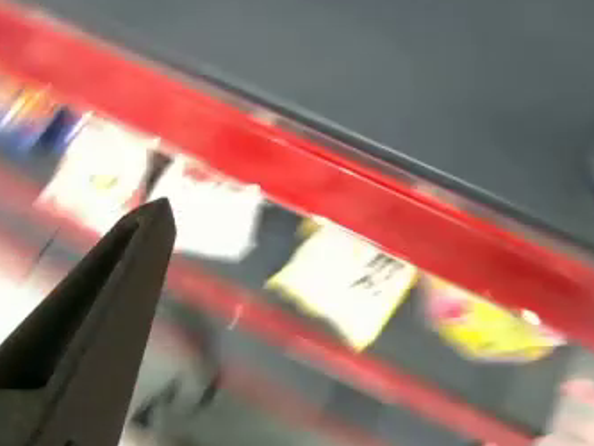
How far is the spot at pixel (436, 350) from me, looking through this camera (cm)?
~61.7cm.

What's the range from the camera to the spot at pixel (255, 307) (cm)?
~66.1cm.

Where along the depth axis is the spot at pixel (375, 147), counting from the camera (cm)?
~25.1cm.

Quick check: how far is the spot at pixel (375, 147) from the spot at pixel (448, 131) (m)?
~0.033m.

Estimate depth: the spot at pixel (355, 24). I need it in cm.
~28.4cm.

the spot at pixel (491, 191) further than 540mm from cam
No.

